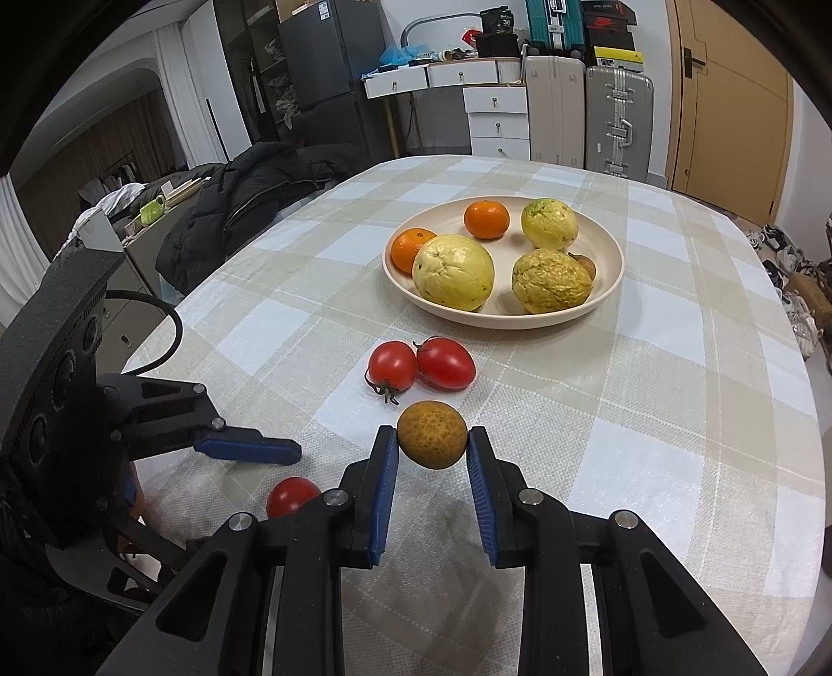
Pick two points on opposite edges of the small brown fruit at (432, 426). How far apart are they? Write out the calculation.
Actual size ≈ 2.6 cm
Opposite edges: (428, 468), (435, 401)
Apparent size = √((435 − 428)² + (468 − 401)²) = 67 px
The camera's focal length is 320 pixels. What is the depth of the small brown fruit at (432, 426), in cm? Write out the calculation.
Distance from the camera = focal length × actual size ÷ apparent size = 320 × 2.6 ÷ 67 = 12.4 cm
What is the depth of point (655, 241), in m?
0.281
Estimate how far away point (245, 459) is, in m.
0.141
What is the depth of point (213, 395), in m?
0.211
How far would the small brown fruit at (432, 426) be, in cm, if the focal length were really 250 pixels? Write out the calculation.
Distance from the camera = focal length × actual size ÷ apparent size = 250 × 2.6 ÷ 67 = 9.7 cm
